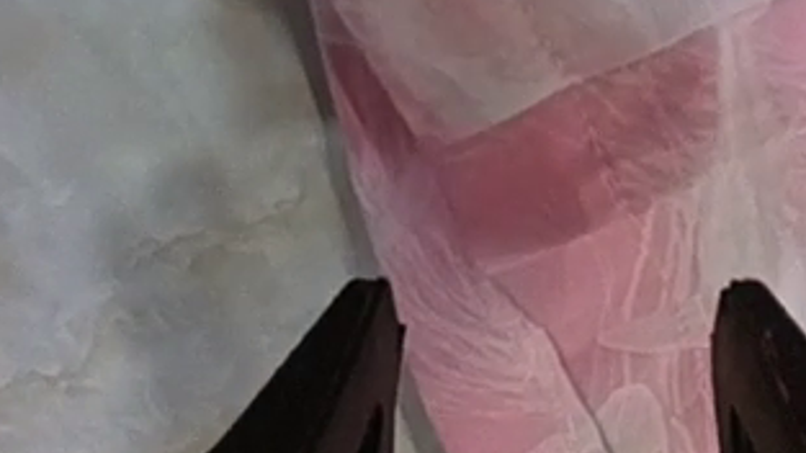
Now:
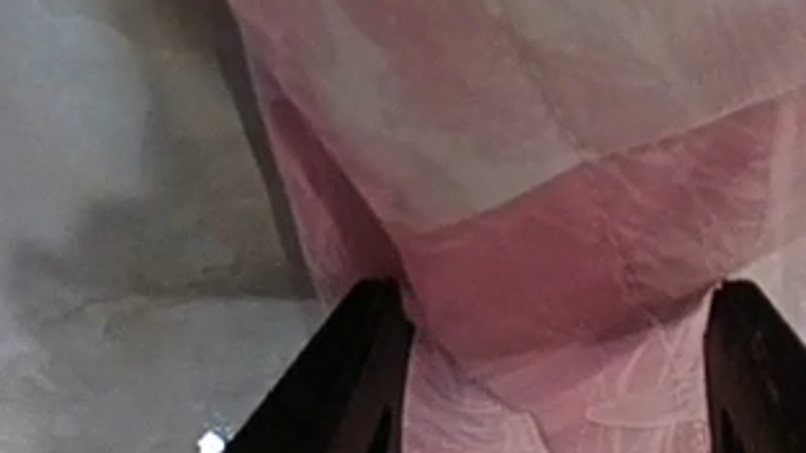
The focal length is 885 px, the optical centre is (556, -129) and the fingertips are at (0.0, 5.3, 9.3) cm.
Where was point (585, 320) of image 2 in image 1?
[582, 219]
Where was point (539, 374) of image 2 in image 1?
[550, 279]
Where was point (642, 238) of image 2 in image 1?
[622, 147]
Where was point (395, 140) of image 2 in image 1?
[426, 62]
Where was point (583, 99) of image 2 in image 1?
[565, 29]
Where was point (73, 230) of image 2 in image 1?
[166, 174]
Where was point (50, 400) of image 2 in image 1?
[136, 342]
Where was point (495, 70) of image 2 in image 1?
[498, 4]
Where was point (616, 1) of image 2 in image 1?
out of view
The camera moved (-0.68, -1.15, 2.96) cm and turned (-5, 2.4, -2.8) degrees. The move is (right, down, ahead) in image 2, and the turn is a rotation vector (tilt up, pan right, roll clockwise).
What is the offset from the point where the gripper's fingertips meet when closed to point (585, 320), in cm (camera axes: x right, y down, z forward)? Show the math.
Match in image 1: (582, 219)
Lens distortion: too large to triangulate
Depth by eye ≈ 9.1 cm
Right of the camera ≈ 0.3 cm
Down from the camera ≈ 5.1 cm
From the fingertips = (right, down, depth) − fingertips = (0.3, 5.1, 9.1) − (0.0, 5.3, 9.3) = (0.3, -0.2, -0.2) cm
Would the fingertips close on that exact spot? yes
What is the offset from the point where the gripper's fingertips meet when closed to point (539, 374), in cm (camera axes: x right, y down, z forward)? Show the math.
Match in image 1: (550, 279)
Lens distortion: too large to triangulate
Depth by eye ≈ 9.6 cm
Right of the camera ≈ -0.2 cm
Down from the camera ≈ 6.2 cm
From the fingertips = (right, down, depth) − fingertips = (-0.2, 6.2, 9.6) − (0.0, 5.3, 9.3) = (-0.2, 0.9, 0.3) cm
Would the fingertips close on that exact spot? yes
